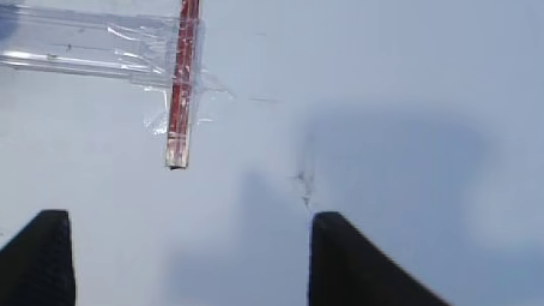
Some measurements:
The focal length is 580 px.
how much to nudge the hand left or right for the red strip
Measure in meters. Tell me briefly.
Looks like 0.005 m to the left.
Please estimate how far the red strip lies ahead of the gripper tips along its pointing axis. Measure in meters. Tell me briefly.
0.193 m.
